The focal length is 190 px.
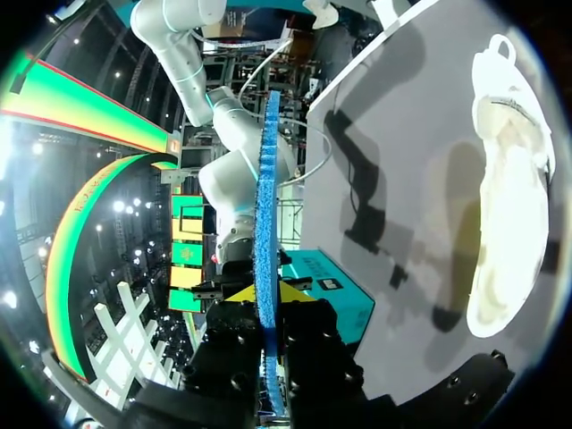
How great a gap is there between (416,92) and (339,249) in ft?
1.521

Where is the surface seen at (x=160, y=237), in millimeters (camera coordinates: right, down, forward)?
(-4051, 787, 5481)

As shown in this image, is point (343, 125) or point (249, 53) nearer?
point (343, 125)

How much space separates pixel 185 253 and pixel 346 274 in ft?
21.187

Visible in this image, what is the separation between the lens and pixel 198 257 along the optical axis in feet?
19.485

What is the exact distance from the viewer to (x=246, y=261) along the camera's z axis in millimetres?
208

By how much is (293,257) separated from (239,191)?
36.4 centimetres

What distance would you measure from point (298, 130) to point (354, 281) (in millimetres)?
2458

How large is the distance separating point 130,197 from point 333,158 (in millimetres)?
5530

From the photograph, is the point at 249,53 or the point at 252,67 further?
the point at 252,67

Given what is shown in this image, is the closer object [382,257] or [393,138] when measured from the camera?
[393,138]

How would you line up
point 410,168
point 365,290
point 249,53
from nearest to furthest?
point 410,168
point 365,290
point 249,53

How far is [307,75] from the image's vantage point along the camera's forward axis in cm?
228.5

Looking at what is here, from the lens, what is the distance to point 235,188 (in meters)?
0.305

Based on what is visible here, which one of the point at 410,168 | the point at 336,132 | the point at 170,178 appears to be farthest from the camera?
the point at 170,178

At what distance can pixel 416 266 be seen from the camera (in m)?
0.250

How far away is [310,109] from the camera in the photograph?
0.824 m

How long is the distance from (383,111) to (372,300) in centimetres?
42.1

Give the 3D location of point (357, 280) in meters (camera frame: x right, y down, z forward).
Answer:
(0.198, 0.167, 0.430)

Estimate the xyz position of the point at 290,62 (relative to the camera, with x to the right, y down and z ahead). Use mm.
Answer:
(143, -2140, 2031)

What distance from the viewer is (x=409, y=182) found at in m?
0.277

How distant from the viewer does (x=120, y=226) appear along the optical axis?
12.144ft

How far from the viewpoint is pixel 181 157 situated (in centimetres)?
201.9
